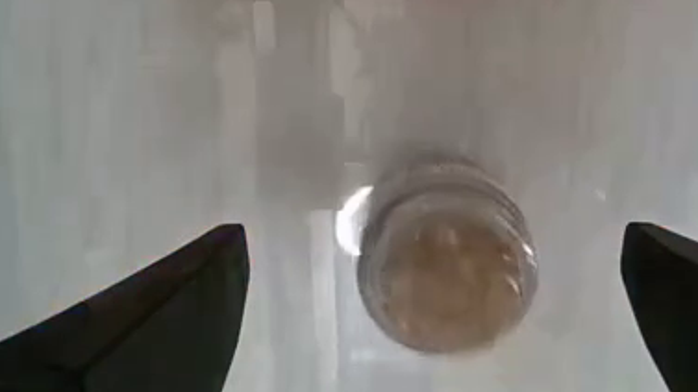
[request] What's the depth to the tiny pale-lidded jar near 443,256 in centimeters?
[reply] approx. 14.9 cm
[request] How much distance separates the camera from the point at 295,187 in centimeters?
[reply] approx. 19.2 cm
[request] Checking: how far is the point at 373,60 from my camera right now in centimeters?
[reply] approx. 18.1 cm
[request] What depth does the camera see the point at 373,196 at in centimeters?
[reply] approx. 19.0 cm
